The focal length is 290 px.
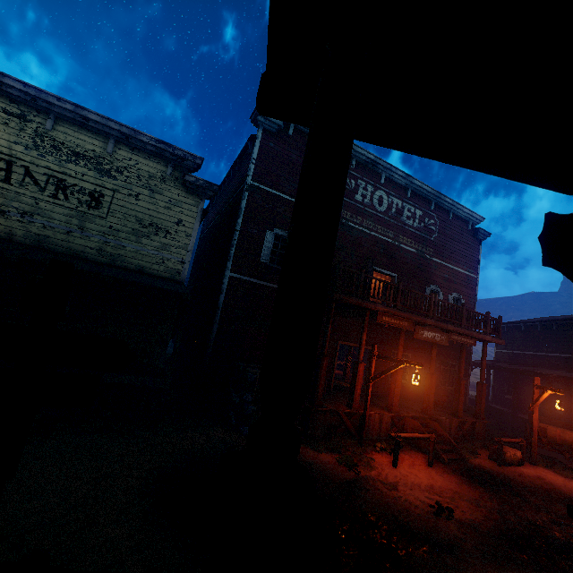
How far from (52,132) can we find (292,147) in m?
8.74

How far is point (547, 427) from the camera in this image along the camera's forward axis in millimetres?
11500

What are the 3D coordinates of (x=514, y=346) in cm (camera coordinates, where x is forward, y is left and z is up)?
(2128, -1693, -442)

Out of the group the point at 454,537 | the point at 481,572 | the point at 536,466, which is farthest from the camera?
the point at 536,466

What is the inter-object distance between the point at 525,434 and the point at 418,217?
12090mm

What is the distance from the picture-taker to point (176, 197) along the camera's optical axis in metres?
10.6

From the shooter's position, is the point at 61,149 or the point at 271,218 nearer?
the point at 61,149

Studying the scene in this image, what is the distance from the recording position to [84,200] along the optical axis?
30.5ft

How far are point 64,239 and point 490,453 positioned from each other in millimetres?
16771

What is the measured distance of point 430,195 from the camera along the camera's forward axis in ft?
54.7

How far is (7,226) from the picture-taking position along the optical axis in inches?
332

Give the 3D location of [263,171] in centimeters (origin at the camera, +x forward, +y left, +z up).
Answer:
(1231, 98, 494)

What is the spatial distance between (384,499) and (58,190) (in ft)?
40.9

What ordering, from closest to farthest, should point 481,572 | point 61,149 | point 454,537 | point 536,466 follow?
point 481,572 → point 454,537 → point 61,149 → point 536,466

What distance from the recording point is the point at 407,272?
15781 millimetres

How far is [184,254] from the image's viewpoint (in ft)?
34.7

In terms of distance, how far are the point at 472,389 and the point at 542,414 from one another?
23.7 metres

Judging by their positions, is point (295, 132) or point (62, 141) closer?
point (62, 141)

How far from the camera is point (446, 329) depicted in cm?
1198

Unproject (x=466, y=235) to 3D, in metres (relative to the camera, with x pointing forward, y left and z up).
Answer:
(18.33, -11.54, 3.29)

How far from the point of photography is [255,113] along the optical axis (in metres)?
12.1

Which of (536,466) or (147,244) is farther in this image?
(536,466)

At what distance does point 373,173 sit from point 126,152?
11472 mm
